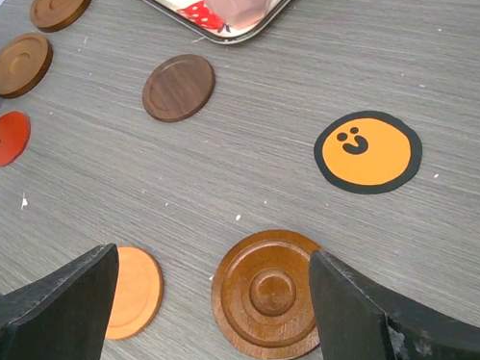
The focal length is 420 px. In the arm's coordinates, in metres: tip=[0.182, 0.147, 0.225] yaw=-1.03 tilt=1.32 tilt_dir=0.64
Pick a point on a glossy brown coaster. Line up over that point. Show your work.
Glossy brown coaster: at (262, 295)
Spot straight below the gripper: (311, 335)
Gap right in the image ≈ -0.039 m
Gap up in the image ≈ 0.033 m
Image right, in the arm's axes = (cos(yaw), sin(yaw)) = (cos(-1.03), sin(-1.03)) = (0.515, -0.857)
Image up, in the arm's axes = (-sin(yaw), cos(yaw)) = (0.857, 0.515)
Move = gap right × image right + gap up × image up = -0.039 × (0.515, -0.857) + 0.033 × (0.857, 0.515) = (0.008, 0.050) m
New position = tip + move = (0.182, 0.147) + (0.008, 0.050) = (0.190, 0.197) m
Distance to move = √(0.008² + 0.050²) = 0.051 m
Lined up to begin with (within 0.02 m)? 0.051 ≥ 0.02, so no
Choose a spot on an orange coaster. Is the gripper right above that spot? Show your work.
Orange coaster: at (138, 299)
Spot straight below the gripper: (311, 335)
Gap right in the image ≈ -0.158 m
Gap up in the image ≈ 0.038 m
Image right, in the arm's axes = (cos(yaw), sin(yaw)) = (cos(-1.03), sin(-1.03)) = (0.515, -0.857)
Image up, in the arm's axes = (-sin(yaw), cos(yaw)) = (0.857, 0.515)
Move = gap right × image right + gap up × image up = -0.158 × (0.515, -0.857) + 0.038 × (0.857, 0.515) = (-0.049, 0.155) m
New position = tip + move = (0.182, 0.147) + (-0.049, 0.155) = (0.133, 0.302) m
Distance to move = √((-0.049)² + 0.155²) = 0.163 m
Lined up (within 0.02 m)? 0.163 ≥ 0.02, so no
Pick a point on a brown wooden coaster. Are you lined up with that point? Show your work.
Brown wooden coaster: at (180, 84)
Spot straight below the gripper: (311, 335)
Gap right in the image ≈ -0.123 m
Gap up in the image ≈ 0.280 m
Image right, in the arm's axes = (cos(yaw), sin(yaw)) = (cos(-1.03), sin(-1.03)) = (0.515, -0.857)
Image up, in the arm's axes = (-sin(yaw), cos(yaw)) = (0.857, 0.515)
Move = gap right × image right + gap up × image up = -0.123 × (0.515, -0.857) + 0.280 × (0.857, 0.515) = (0.177, 0.250) m
New position = tip + move = (0.182, 0.147) + (0.177, 0.250) = (0.359, 0.397) m
Distance to move = √(0.177² + 0.250²) = 0.306 m
Lined up (within 0.02 m)? 0.306 ≥ 0.02, so no
